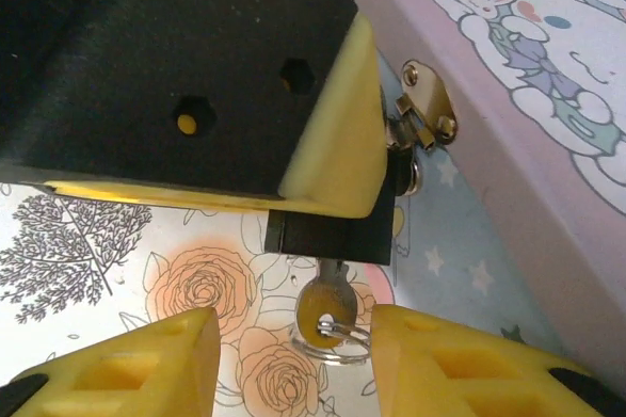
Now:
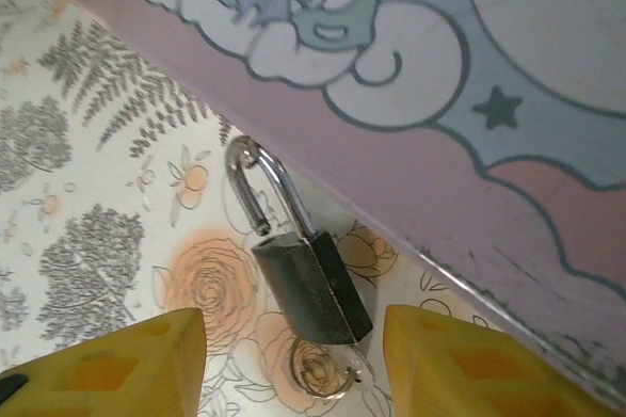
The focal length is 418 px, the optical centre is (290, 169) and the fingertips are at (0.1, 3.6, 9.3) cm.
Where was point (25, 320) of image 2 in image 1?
out of view
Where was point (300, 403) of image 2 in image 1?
[265, 415]
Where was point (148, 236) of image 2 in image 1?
[154, 223]
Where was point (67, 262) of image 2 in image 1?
[52, 217]
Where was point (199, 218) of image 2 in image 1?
[214, 226]
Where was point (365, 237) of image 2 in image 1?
[360, 291]
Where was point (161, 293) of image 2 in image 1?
[152, 279]
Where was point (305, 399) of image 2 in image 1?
[271, 413]
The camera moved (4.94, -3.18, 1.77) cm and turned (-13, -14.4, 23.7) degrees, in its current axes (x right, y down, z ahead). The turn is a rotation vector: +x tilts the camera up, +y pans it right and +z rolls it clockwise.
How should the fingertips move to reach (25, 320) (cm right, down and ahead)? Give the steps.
Match in image 1: out of view, so can't triangulate
Depth ~ 17.8 cm
Right of the camera ~ -11.5 cm
Down from the camera ~ 6.5 cm
Offset = (right, down, depth) - fingertips = (-11.5, 6.5, 17.8) - (0.1, 3.6, 9.3) = (-11.6, 2.9, 8.5) cm
Is that point where the fingertips would close? no
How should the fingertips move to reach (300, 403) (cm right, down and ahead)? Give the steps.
Match in image 1: (265, 415)
Lens distortion: small
Corrected for the turn = (265, 415) rotated by (13, 14.4, -23.7) degrees = (444, 279)
Shift in x = 444 - 300 = 144 px
Pixels from centre = 444 - 290 = 154 px
Depth = (focal length * move right - pixels from centre * move ahead) / shift = (418 * 4.94 - 154 * 1.77) / 144 = (2064.92 - 272.58) / 144 = 1792.34 / 144 = 12.4 cm
Right of the camera = (x - centre x) * depth / focal length = (300 - 290) * 12.4 / 418 = 0.3 cm
Down from the camera = (y - centre y) * depth / focal length = (403 - 169) * 12.4 / 418 = 6.9 cm
Offset = (right, down, depth) - fingertips = (0.3, 6.9, 12.4) - (0.1, 3.6, 9.3) = (0.2, 3.3, 3.1) cm
Is that point where the fingertips would close? no
